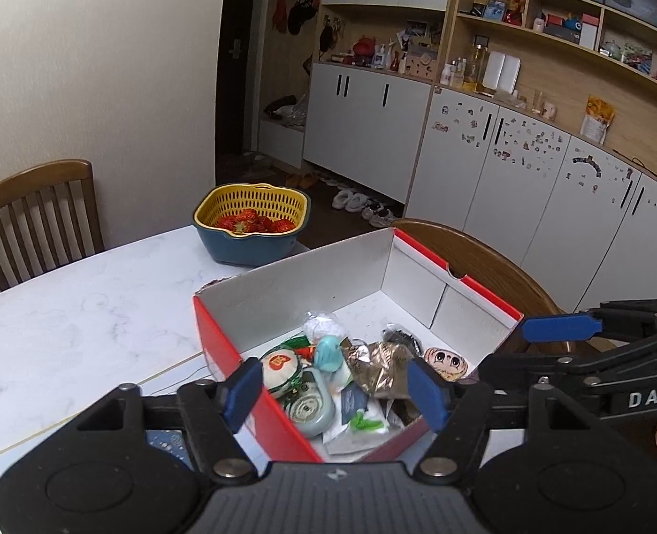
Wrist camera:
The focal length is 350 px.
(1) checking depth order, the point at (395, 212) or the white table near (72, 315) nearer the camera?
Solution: the white table near (72, 315)
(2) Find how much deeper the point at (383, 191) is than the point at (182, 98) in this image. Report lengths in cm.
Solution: 118.8 cm
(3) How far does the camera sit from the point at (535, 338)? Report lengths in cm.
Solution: 20.9 cm
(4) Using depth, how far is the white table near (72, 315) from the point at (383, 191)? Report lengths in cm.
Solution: 209.8 cm
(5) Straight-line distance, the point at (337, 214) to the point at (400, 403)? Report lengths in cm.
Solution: 213.3 cm
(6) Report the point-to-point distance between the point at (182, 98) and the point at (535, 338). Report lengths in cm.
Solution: 129.3 cm
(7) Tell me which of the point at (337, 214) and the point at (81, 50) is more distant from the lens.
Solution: the point at (337, 214)
